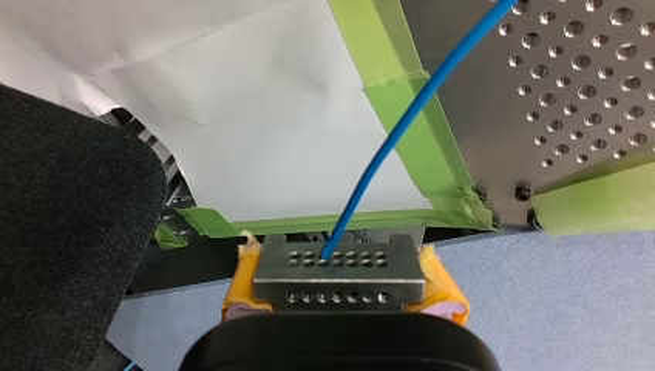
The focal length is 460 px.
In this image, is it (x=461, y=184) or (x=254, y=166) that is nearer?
(x=461, y=184)

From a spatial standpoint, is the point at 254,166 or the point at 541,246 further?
the point at 254,166

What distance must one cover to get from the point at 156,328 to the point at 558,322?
0.447 metres

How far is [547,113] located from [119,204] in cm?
36.6

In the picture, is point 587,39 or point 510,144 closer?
point 587,39

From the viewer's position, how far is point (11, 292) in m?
0.372

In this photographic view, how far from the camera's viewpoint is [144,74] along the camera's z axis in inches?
15.04

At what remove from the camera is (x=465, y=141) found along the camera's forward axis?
30.9 centimetres

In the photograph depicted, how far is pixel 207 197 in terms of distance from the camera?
48.9 cm

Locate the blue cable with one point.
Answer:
[400,130]

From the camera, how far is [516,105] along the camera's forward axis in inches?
10.82

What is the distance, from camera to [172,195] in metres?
0.527

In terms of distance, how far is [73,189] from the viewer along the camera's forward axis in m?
0.426

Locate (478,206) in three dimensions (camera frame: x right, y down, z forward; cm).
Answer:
(11.1, 0.6, 34.9)

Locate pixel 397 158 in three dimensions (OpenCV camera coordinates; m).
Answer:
(0.050, -0.030, 0.342)

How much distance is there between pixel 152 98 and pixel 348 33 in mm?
211

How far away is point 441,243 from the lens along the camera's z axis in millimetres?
399

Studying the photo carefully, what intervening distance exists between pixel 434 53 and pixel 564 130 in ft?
0.299
